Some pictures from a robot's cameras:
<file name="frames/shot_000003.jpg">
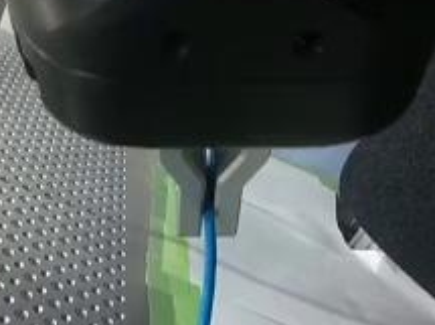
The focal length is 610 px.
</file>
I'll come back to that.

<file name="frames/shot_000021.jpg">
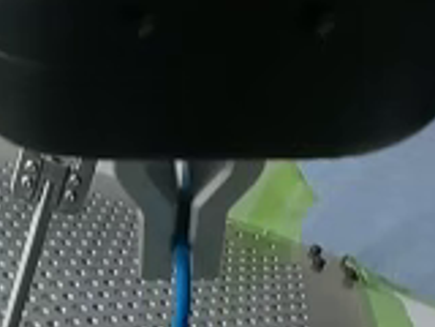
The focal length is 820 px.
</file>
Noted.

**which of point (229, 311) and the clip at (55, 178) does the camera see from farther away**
point (229, 311)

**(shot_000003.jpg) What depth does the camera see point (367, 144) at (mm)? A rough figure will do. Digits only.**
937

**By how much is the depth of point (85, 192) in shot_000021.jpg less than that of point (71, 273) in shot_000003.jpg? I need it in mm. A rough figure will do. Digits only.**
103

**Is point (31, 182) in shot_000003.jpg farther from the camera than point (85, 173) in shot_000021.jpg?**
yes

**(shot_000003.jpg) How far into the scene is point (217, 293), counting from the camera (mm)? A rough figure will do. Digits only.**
532

